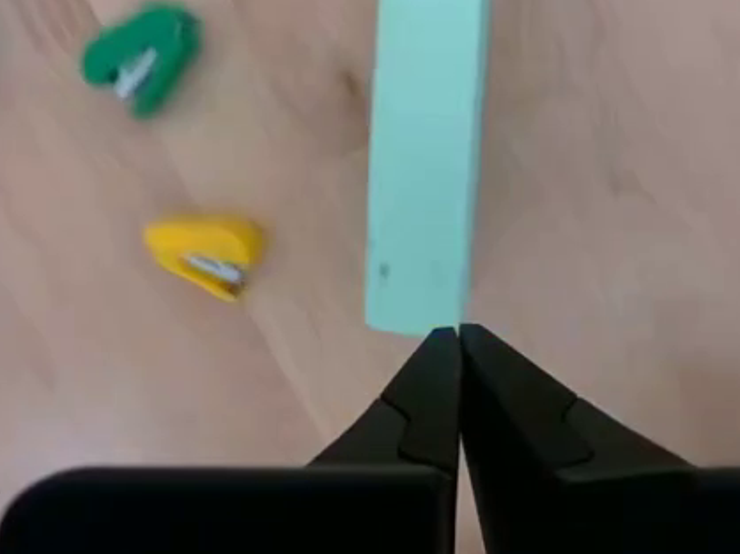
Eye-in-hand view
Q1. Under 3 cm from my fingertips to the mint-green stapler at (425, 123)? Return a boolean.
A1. False

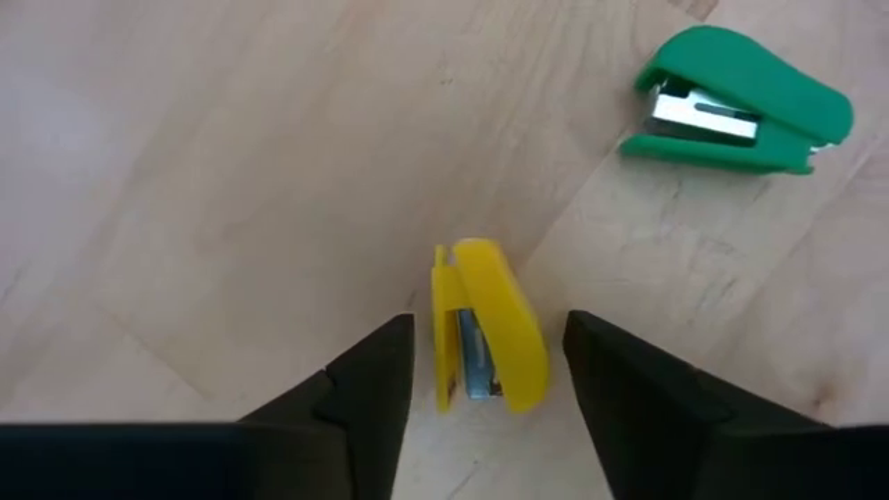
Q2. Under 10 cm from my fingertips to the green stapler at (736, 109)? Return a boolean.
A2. True

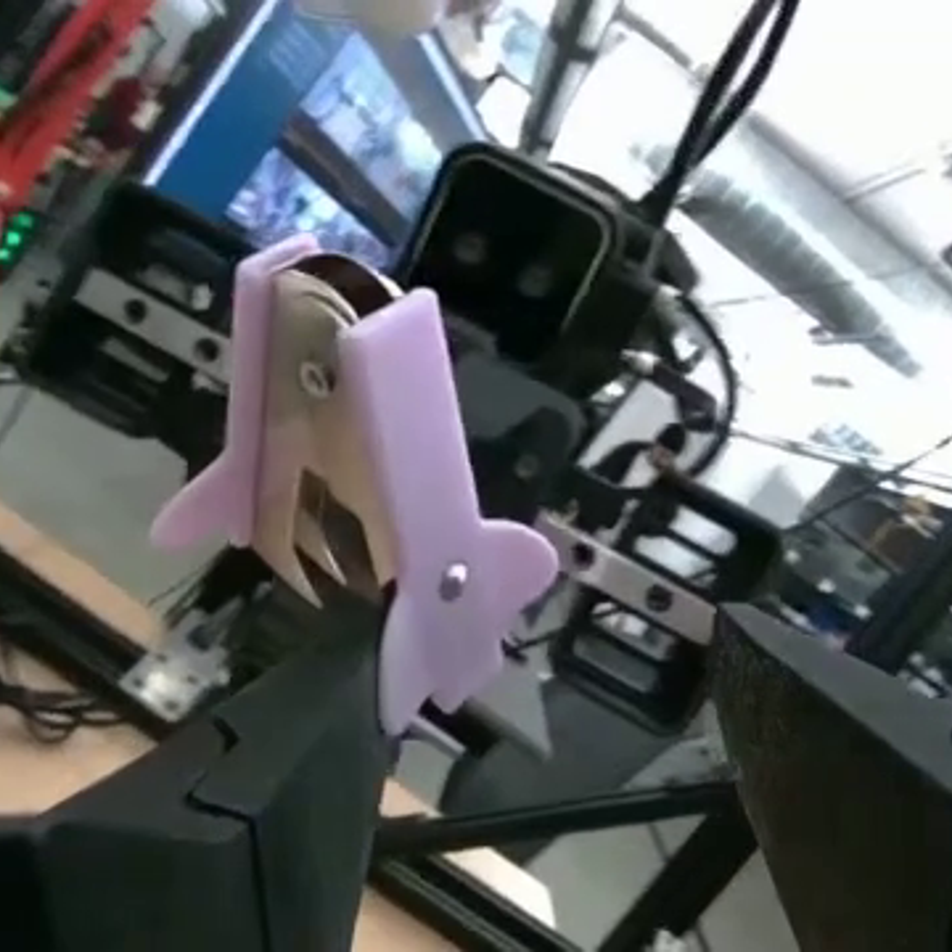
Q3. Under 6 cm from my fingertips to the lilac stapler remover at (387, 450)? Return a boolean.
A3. True

